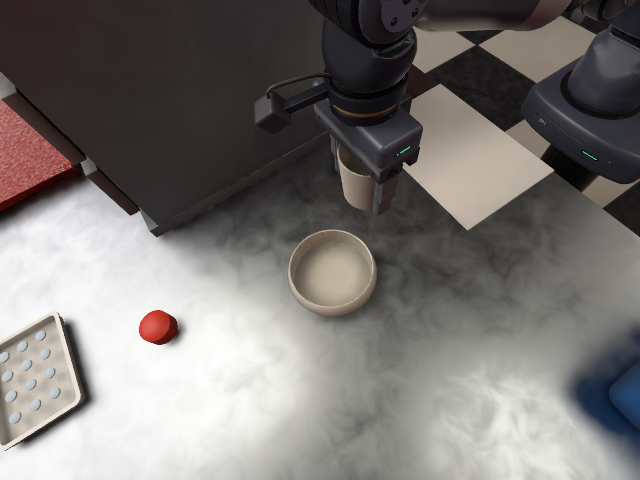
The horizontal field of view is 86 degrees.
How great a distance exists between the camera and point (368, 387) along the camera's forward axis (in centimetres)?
56.1

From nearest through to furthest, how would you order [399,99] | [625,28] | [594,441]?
[399,99]
[594,441]
[625,28]

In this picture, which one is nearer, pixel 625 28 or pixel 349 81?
pixel 349 81

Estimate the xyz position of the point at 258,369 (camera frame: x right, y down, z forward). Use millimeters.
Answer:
(-105, 221, 588)

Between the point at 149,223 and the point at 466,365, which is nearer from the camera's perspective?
the point at 466,365

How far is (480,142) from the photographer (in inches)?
30.00

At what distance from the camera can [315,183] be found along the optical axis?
75.6 cm

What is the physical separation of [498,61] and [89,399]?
2488mm

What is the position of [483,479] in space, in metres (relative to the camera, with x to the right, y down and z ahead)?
(0.233, 0.342, 0.493)

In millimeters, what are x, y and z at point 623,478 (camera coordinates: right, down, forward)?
(421, 331, 479)

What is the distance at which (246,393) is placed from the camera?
1.879 feet

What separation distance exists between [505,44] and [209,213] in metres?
2.29

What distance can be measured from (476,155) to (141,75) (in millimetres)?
646

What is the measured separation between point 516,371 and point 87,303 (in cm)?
78.1

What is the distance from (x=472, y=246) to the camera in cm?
65.6

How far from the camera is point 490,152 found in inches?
29.42

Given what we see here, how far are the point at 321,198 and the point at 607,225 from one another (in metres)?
0.55

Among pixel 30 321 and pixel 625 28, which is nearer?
pixel 625 28

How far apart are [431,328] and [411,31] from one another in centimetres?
47.9

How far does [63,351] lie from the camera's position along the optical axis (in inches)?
24.80

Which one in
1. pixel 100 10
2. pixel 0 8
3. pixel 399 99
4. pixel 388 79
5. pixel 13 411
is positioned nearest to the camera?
pixel 388 79

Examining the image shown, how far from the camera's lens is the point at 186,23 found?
46.0 cm

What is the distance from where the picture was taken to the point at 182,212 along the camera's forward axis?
2.347 feet
